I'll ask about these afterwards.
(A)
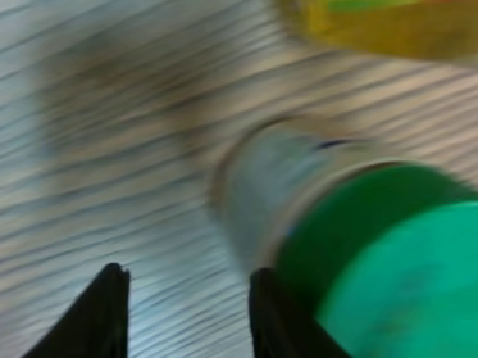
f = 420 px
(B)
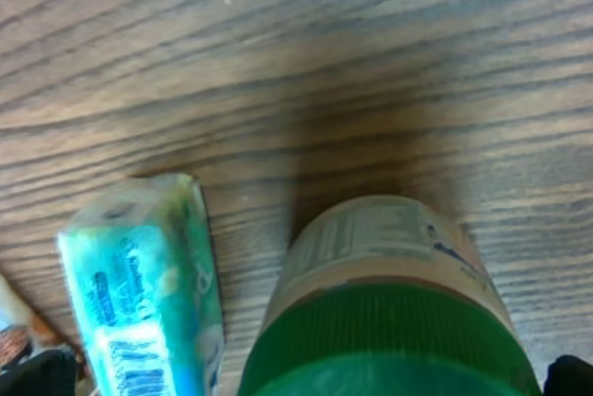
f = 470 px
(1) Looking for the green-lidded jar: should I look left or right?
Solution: Right
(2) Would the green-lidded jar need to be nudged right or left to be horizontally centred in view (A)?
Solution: Left
